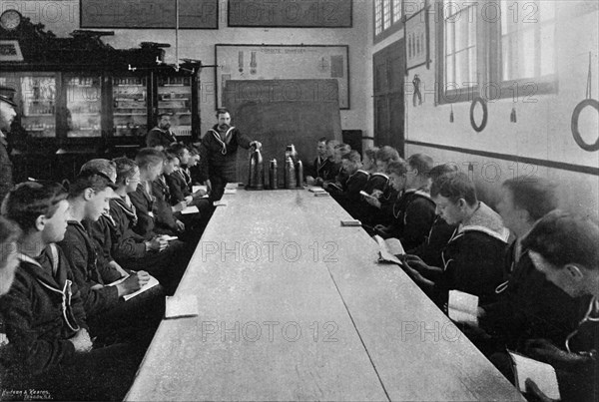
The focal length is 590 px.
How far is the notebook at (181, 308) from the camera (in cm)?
162.9
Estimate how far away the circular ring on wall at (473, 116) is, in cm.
428.5
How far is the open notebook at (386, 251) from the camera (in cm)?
257.2
